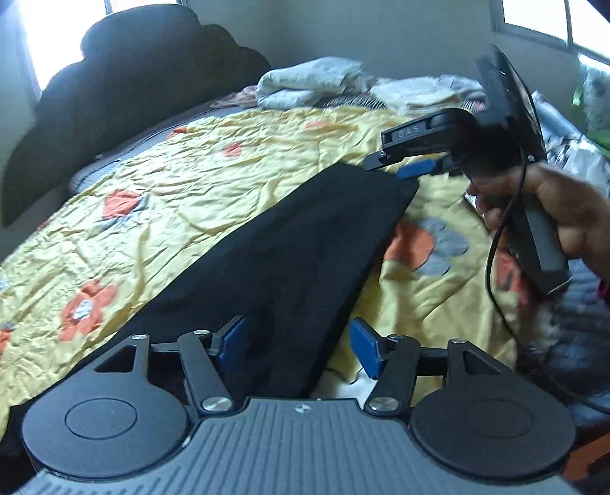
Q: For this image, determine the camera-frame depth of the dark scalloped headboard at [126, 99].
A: I'd estimate 43.2 in.
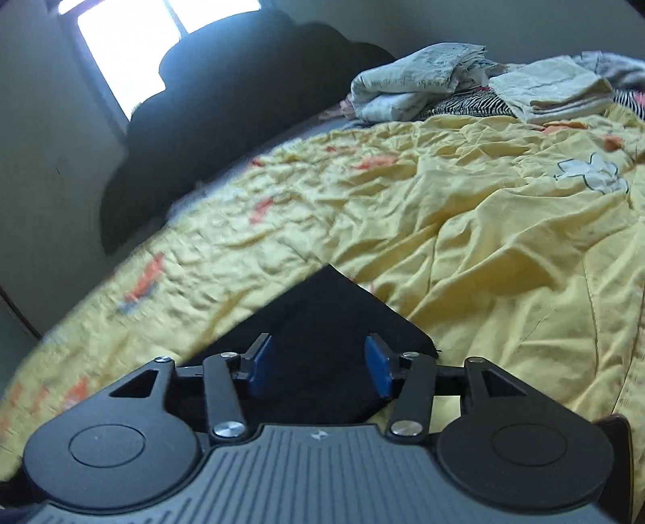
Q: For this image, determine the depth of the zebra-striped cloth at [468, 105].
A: I'd estimate 20.3 in.
